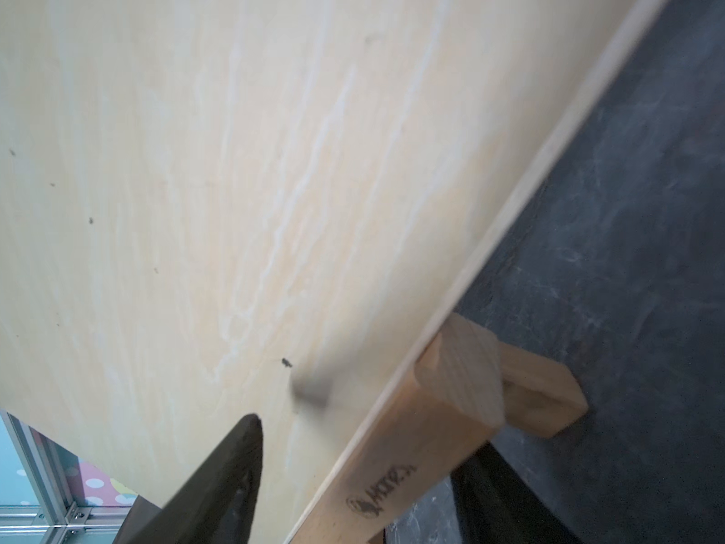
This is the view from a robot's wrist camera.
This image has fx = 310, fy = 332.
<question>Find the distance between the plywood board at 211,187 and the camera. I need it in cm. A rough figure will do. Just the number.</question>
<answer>7</answer>
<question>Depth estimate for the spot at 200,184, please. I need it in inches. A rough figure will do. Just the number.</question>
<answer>3</answer>
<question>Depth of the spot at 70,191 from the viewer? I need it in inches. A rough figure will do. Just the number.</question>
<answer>4</answer>
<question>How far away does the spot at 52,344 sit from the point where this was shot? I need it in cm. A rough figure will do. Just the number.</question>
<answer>16</answer>
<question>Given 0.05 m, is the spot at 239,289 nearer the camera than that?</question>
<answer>no</answer>
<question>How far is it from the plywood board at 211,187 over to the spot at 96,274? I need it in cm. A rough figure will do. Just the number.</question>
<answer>8</answer>
